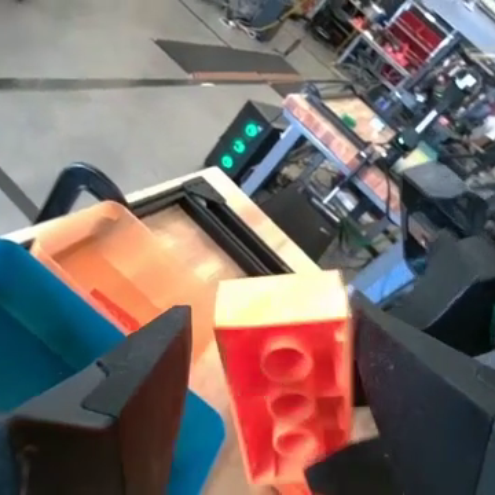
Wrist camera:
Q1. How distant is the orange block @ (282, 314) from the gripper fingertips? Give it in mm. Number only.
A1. 5

